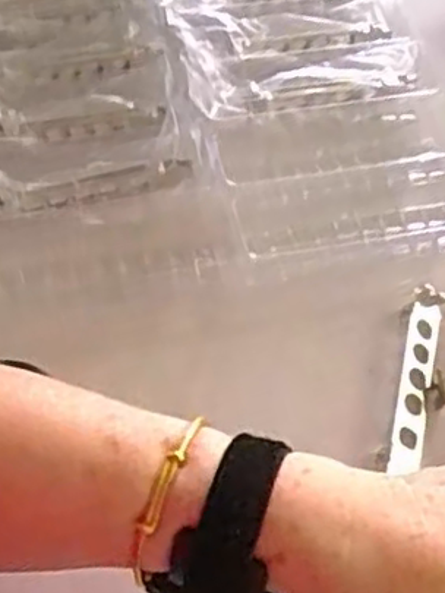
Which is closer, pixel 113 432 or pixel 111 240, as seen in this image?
pixel 113 432

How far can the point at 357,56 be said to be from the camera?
0.550 meters

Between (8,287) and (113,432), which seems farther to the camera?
(8,287)

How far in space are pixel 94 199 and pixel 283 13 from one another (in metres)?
0.200

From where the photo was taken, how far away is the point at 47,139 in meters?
0.521

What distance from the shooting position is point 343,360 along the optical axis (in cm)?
49.1

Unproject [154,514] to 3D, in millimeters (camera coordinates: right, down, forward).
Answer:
(-25, 78, 324)

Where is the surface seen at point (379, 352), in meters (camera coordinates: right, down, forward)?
(0.089, 0.030, 0.493)

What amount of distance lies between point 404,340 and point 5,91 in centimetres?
29.2

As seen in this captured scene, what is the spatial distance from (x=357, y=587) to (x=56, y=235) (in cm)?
27.4

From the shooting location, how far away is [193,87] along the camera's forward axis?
0.518m

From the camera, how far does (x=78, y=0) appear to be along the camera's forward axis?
574mm

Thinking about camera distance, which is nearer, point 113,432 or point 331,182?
point 113,432

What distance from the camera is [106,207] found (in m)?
0.506

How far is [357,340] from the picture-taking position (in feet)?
1.625

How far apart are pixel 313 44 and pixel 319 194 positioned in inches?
4.68

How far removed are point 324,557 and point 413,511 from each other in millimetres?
39

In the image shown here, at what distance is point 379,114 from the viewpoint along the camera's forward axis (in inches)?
21.90

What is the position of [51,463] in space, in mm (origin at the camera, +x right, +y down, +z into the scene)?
(-63, 60, 324)

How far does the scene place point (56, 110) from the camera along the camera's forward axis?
0.526 meters

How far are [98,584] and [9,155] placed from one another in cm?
25.2
